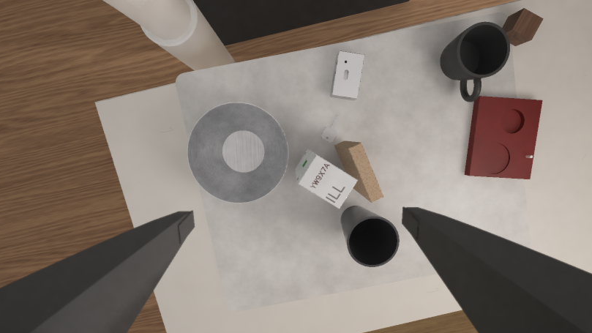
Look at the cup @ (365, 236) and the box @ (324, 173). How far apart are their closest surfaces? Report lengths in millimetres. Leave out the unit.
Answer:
42
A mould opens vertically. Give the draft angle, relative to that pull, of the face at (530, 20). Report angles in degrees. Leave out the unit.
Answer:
90
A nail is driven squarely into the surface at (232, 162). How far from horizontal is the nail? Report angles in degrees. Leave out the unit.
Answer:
90
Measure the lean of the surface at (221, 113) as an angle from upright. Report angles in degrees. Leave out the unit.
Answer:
28
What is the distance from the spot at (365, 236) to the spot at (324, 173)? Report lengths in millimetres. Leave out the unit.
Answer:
197
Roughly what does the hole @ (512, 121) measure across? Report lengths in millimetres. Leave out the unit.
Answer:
39
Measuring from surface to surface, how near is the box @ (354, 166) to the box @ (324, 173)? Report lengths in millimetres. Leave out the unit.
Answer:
9
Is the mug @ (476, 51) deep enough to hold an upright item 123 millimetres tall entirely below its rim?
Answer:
no
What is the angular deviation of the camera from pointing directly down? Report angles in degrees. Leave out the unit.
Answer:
6
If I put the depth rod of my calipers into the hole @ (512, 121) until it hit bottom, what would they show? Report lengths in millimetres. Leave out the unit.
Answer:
8
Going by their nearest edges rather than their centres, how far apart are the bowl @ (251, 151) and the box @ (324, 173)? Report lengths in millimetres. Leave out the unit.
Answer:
16
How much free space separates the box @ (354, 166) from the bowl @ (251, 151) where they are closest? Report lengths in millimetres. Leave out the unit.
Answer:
77
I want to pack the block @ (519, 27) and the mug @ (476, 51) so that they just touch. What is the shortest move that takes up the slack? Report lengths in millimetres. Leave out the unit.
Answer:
35
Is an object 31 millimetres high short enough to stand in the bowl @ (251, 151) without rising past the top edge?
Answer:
yes
